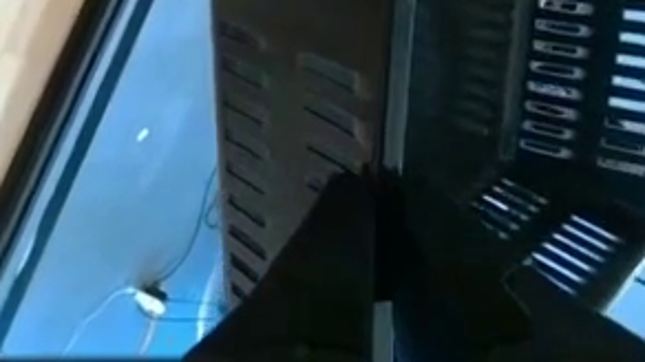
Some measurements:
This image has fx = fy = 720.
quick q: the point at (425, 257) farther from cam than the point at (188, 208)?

No.

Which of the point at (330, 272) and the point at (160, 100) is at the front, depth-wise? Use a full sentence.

From the camera's viewpoint, the closer of the point at (330, 272) and the point at (160, 100) is the point at (330, 272).

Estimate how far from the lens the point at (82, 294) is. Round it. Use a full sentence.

Along the camera's viewing axis, the point at (82, 294) is 225 centimetres out.

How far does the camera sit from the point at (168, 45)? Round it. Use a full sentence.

From where the picture was taken, the point at (168, 45) is about 204 centimetres away.

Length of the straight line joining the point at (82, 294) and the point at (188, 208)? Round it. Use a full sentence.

From the point at (82, 294) to the point at (188, 208) it is 54 centimetres.

